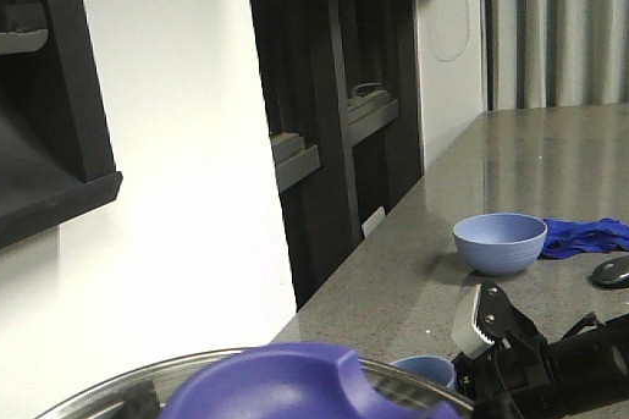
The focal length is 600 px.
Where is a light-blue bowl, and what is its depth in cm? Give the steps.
Position in the image: (507, 253)
Endpoints: (456, 244), (542, 244)
Size in pixels = 542 − 456 = 86 px
Real size ≈ 13.3 cm
Depth = focal length × real size ÷ size in pixels = 600 × 13.3 ÷ 86 = 92.8 cm
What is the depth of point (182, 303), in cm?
68.4
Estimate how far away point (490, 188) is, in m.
1.485
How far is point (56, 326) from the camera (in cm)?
51.9
